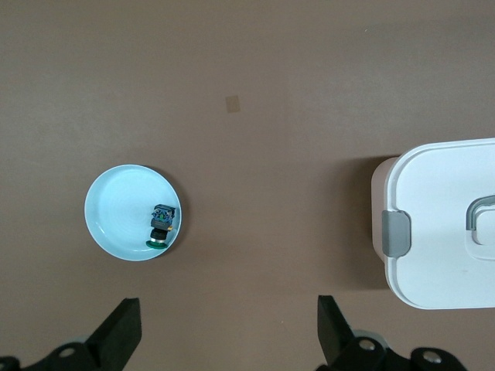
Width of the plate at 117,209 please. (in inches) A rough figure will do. 7 inches
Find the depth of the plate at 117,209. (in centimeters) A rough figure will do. 58 centimeters
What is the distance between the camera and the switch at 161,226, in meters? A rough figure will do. 0.55 meters
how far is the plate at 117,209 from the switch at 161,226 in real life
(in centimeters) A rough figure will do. 10 centimeters
